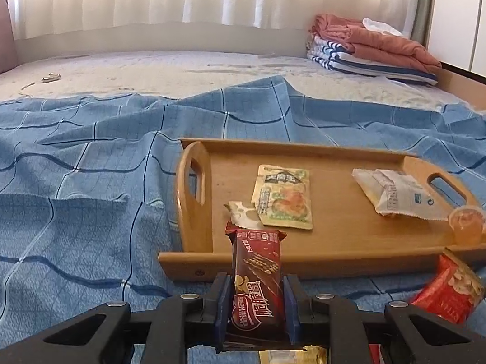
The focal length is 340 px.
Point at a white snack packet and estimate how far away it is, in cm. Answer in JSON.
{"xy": [395, 193], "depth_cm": 36.0}
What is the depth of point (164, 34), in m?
1.454
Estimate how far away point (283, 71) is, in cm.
119.4
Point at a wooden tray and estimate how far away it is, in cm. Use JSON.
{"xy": [350, 240], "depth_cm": 32.7}
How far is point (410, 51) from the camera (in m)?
1.314
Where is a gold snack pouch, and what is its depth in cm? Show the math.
Location: (282, 193)
Edges: (253, 194), (309, 199)
Size in pixels = sqrt((309 - 253)**2 + (199 - 194)**2) = 56 px
Actual size ~ 6.4 cm
Distance from the camera = focal length * actual size / size in pixels = 340 * 6.4 / 56 = 38.9 cm
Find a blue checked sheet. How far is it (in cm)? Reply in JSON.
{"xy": [51, 197], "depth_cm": 31.6}
